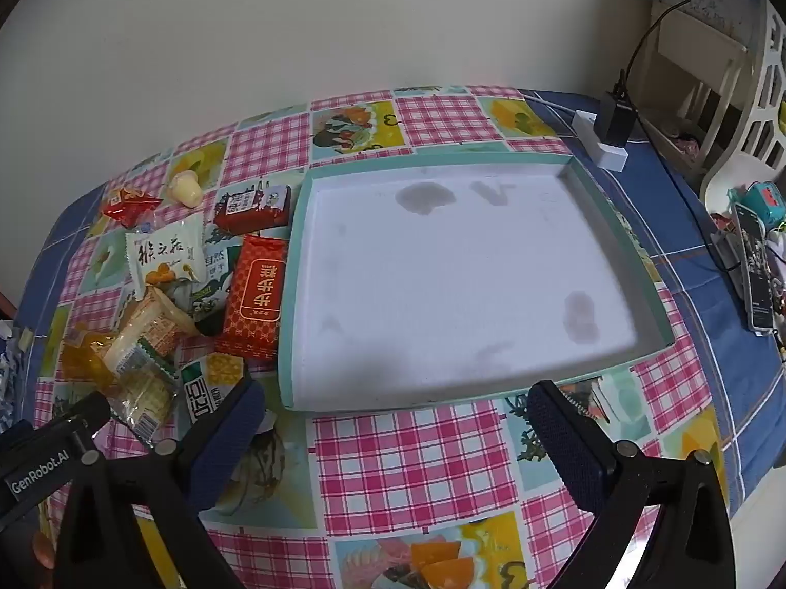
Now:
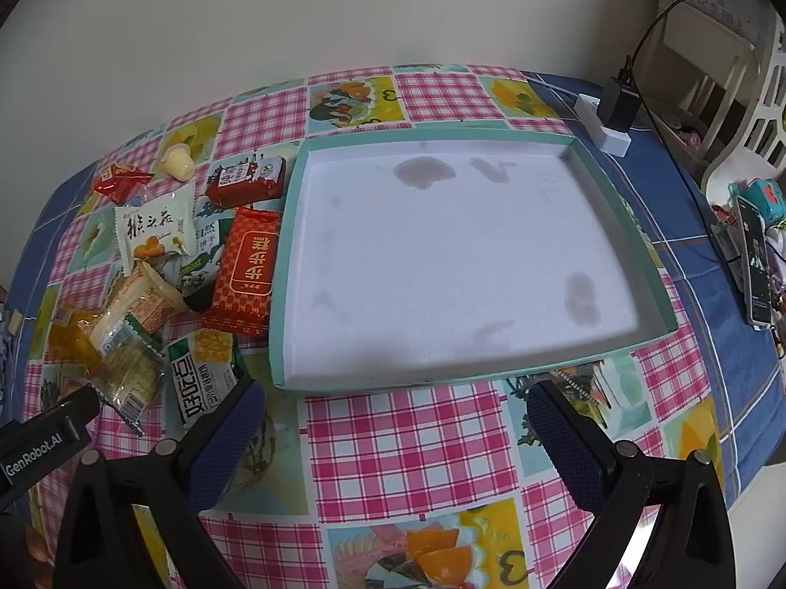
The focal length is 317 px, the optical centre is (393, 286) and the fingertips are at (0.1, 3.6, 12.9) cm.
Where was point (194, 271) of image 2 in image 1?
[205, 298]
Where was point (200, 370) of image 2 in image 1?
[212, 392]
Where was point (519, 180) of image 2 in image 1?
[518, 201]
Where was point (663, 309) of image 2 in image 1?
[661, 323]
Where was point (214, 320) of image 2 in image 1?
[225, 345]
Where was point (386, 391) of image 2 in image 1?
[390, 411]
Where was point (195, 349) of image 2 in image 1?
[207, 373]
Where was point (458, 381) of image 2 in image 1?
[460, 401]
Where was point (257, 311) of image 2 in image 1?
[266, 337]
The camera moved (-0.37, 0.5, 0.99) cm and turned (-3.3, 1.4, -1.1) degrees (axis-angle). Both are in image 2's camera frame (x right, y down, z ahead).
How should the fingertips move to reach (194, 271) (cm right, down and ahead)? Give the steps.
Match in image 1: (205, 298)
Lens distortion: too large to triangulate
Estimated depth ~ 21.2 cm
Right of the camera ~ -15.5 cm
Down from the camera ~ -1.2 cm
From the fingertips = (right, down, depth) - fingertips = (-15.5, -1.2, 21.2) - (0.1, 3.6, 12.9) = (-15.6, -4.8, 8.3) cm
Would the fingertips close on that exact spot? no
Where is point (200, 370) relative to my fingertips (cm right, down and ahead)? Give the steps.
Match in image 1: (212, 392)
Lens distortion: too large to triangulate
Estimated depth ~ 17.1 cm
Right of the camera ~ -12.4 cm
Down from the camera ~ 5.4 cm
From the fingertips = (right, down, depth) - fingertips = (-12.4, 5.4, 17.1) - (0.1, 3.6, 12.9) = (-12.5, 1.8, 4.2) cm
Would the fingertips close on that exact spot? no
